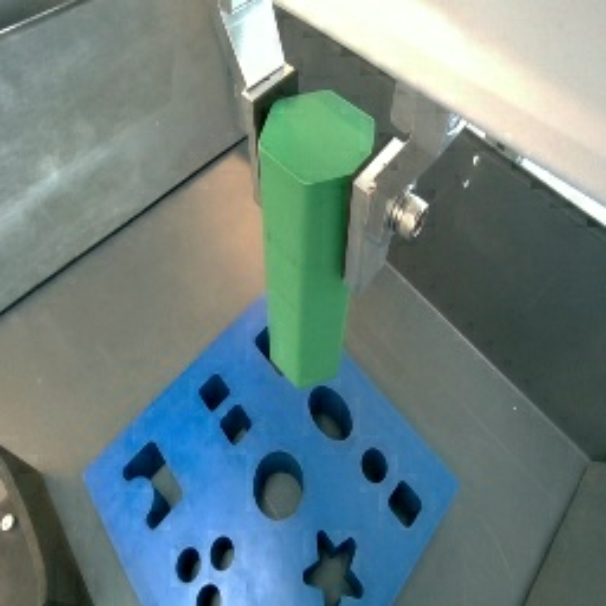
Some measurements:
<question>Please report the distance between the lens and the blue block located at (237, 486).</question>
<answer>approx. 31.1 centimetres</answer>
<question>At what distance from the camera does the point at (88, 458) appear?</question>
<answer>approx. 37.0 centimetres</answer>
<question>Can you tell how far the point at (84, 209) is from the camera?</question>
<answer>approx. 47.6 centimetres</answer>
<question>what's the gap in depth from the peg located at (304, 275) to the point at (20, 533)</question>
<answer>approx. 20.1 centimetres</answer>
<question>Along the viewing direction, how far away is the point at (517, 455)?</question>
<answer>approx. 37.4 centimetres</answer>
